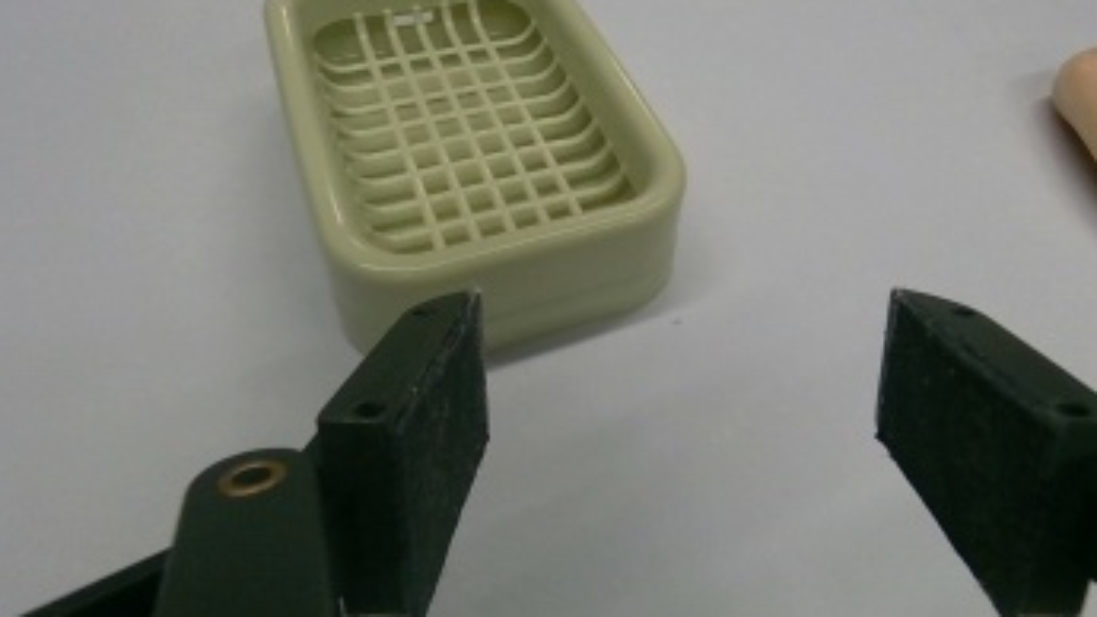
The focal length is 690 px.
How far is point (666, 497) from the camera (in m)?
0.15
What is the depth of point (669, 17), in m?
0.26
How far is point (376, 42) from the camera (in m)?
0.21
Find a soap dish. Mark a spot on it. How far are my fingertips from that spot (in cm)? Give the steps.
Where the fingertips would meet: at (669, 345), depth ≈ 11.4 cm
Soap dish: at (478, 141), depth ≈ 18.7 cm
Ahead = object depth − fingertip depth = 18.7 − 11.4 = 7.3 cm
Right of the fingertips ≈ -4.5 cm
Down from the fingertips ≈ -5.0 cm
Straight-line distance = √(ahead² + right² + down²) = √(7.3² + (-4.5)² + (-5.0)²) = 9.9 cm
